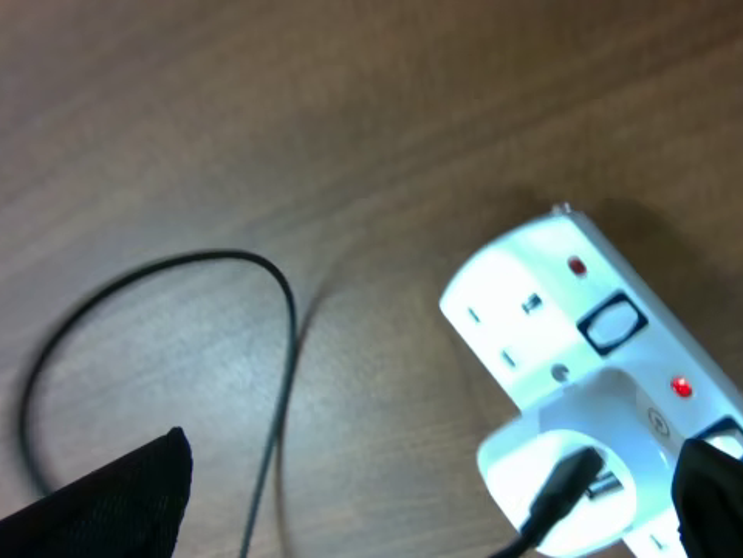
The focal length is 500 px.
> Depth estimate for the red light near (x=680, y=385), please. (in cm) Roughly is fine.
about 18 centimetres
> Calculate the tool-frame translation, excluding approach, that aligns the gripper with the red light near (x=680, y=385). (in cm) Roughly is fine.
9 centimetres right, 4 centimetres down
